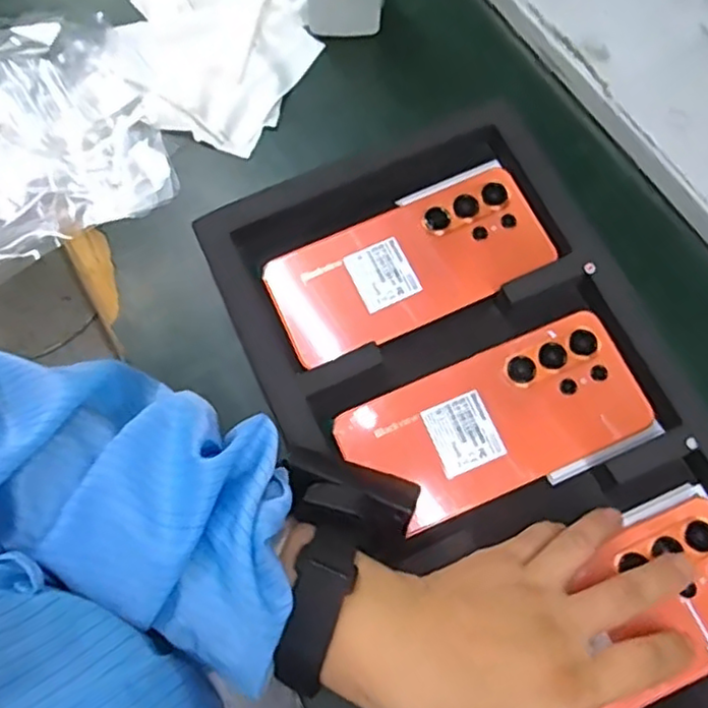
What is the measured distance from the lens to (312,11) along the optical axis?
1.603 ft

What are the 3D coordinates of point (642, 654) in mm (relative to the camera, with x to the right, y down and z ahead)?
(130, 135, 305)

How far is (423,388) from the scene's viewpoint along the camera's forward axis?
1.298 feet

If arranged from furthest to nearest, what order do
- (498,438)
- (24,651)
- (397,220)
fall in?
(397,220) > (498,438) > (24,651)

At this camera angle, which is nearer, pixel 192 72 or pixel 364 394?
pixel 364 394

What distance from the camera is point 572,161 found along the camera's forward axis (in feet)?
1.438

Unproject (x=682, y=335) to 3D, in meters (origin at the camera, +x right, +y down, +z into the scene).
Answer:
(0.196, -0.011, 0.404)

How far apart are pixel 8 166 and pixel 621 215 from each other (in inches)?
15.60

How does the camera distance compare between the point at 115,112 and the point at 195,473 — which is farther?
the point at 115,112

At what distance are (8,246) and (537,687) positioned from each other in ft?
1.323

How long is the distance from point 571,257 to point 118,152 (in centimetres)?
31.0

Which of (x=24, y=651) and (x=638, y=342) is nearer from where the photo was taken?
(x=24, y=651)

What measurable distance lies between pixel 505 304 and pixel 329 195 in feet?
0.422

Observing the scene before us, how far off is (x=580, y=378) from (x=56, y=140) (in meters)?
0.375

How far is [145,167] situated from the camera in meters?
0.470

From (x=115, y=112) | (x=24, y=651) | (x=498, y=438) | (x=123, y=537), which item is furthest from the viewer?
(x=115, y=112)

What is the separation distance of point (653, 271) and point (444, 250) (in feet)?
0.415

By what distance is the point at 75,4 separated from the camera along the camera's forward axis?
1.696 ft

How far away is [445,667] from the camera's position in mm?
284

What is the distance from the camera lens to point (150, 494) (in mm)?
280

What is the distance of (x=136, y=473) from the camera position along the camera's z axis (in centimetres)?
28.2

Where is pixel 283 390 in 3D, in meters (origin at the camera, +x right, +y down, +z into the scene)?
(-0.041, 0.021, 0.389)

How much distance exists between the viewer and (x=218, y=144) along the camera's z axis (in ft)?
1.562
